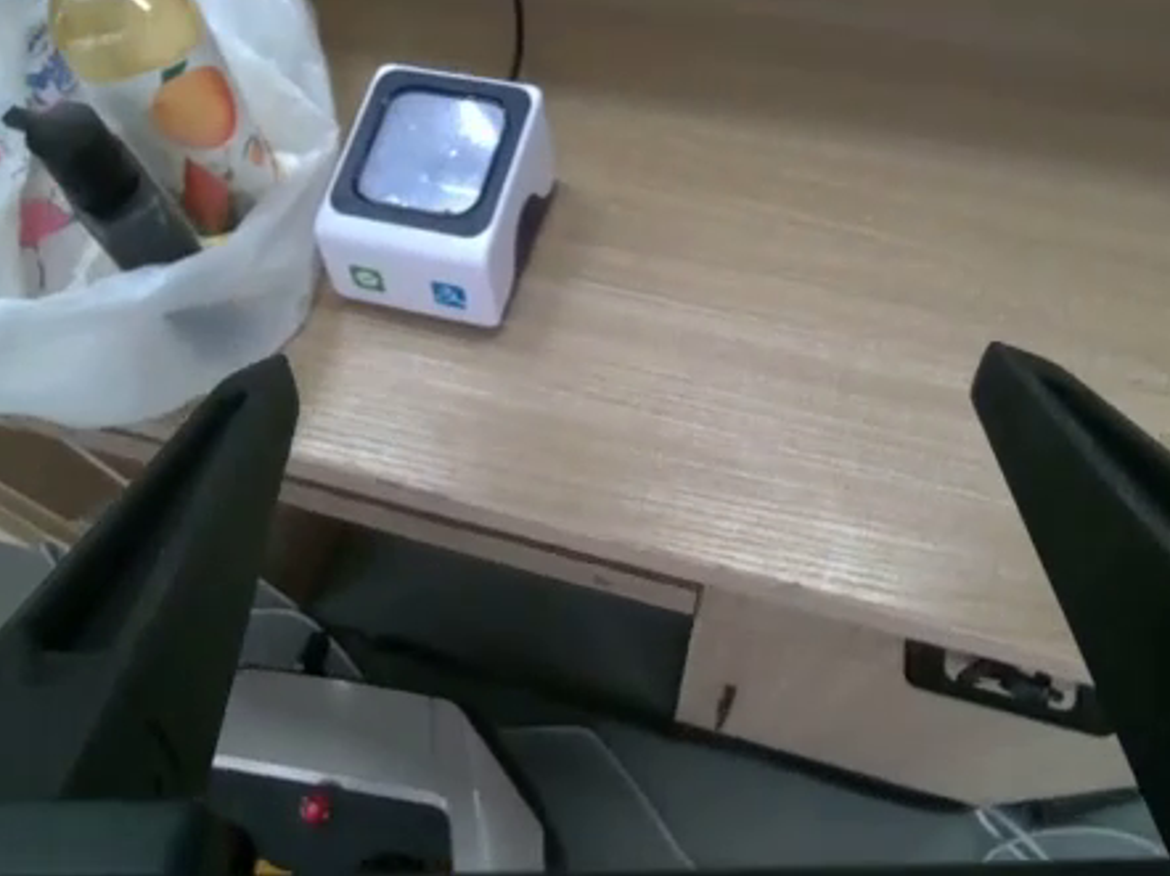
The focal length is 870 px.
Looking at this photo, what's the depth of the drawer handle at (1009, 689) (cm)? 42.1
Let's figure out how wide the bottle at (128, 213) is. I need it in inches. 1.3
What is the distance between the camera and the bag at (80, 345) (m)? 0.376
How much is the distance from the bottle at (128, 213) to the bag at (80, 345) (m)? 0.062
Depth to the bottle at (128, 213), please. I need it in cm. 38.0
